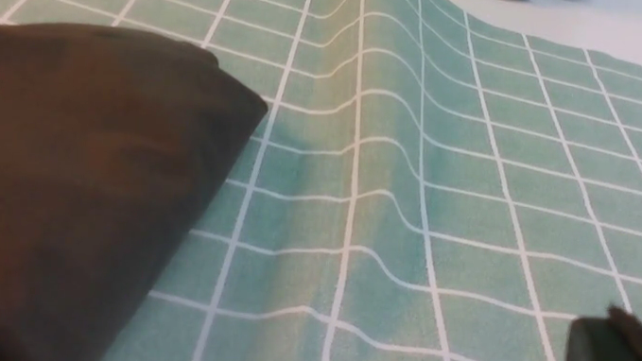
Tell me how far into the scene the ridge at (379, 83) sits, measured from the camera. Report lengths in cm. Write numbers in words. Answer: Forty-seven centimetres
Find the real distance, not the image one, between the surface at (366, 277) and the surface at (83, 148). Report lengths in cm. Write numbers in words. Answer: Twelve centimetres
i need the depth for the surface at (325, 130)
Report lengths in cm. Write numbers in words. Answer: Forty-six centimetres
What's the depth of the surface at (452, 105) in this frame? Report lengths in cm. Write numbers in words. Answer: Fifty-two centimetres
